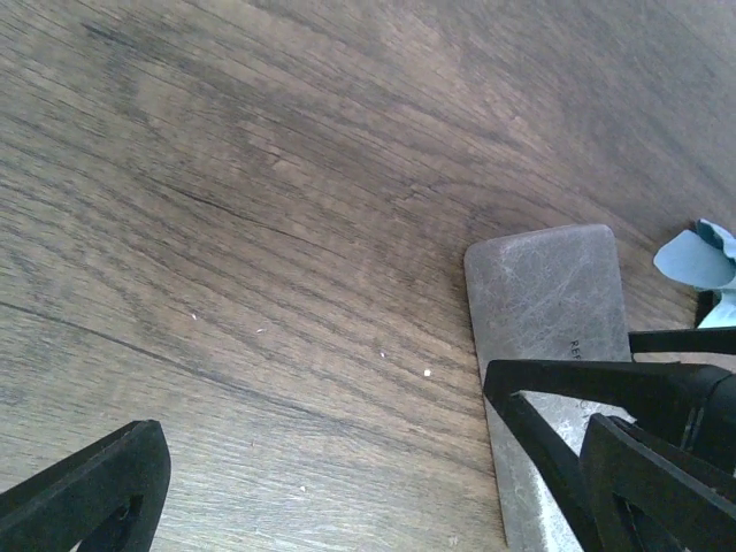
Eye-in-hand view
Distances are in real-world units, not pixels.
distance from the spot at pixel 186,109 to the spot at pixel 444,55 is roughly 4.7 in
Between the spot at pixel 106,61 and the spot at pixel 444,55, the one that comes first in depth is the spot at pixel 106,61.
The straight-line distance between the spot at pixel 516,285 and the spot at pixel 232,418 is 4.9 in.
